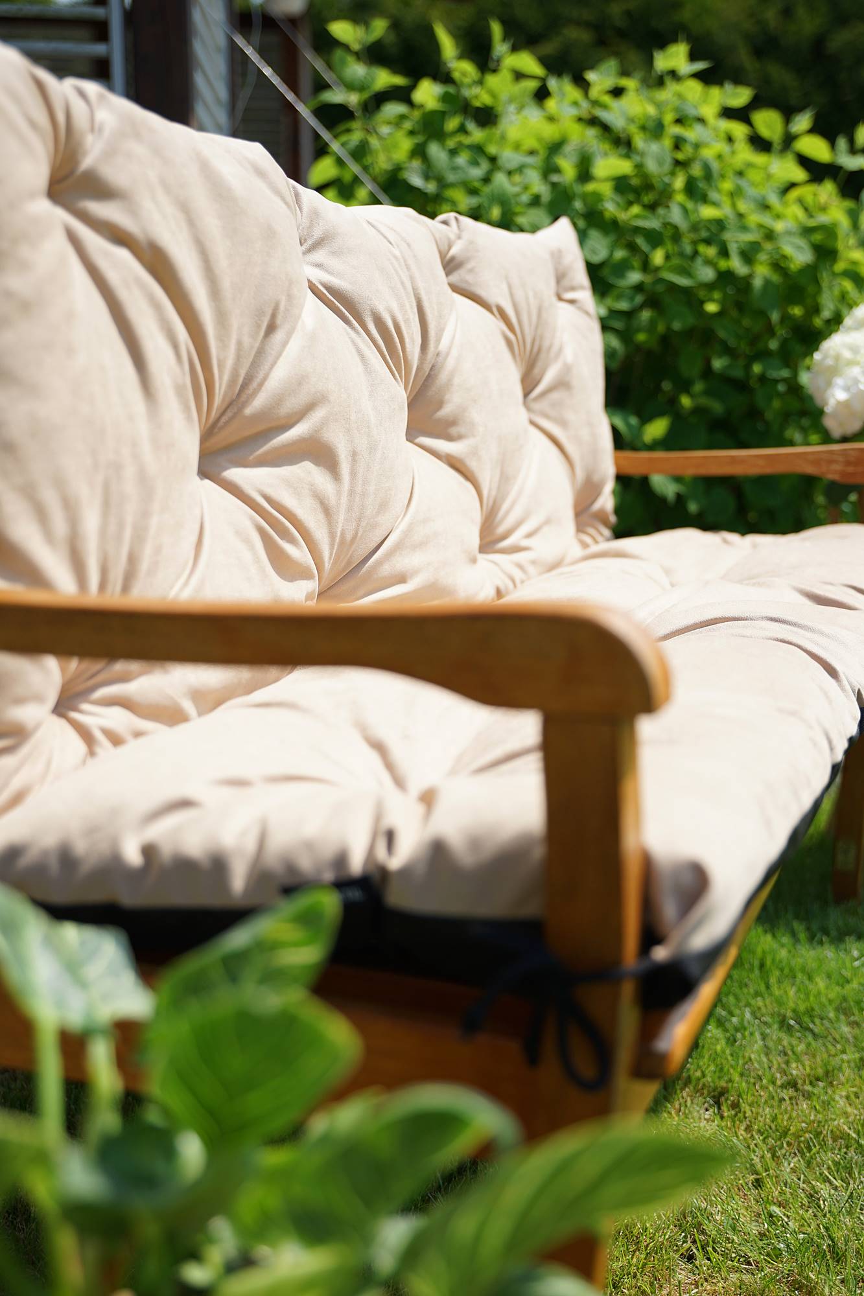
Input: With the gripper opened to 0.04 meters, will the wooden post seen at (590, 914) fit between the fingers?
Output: no
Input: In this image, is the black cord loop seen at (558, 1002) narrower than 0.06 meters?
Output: no
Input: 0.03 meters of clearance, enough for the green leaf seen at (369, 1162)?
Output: no
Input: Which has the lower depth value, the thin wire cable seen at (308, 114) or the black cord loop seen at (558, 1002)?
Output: the black cord loop
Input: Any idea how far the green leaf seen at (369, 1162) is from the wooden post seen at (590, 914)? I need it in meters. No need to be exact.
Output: 0.4 meters
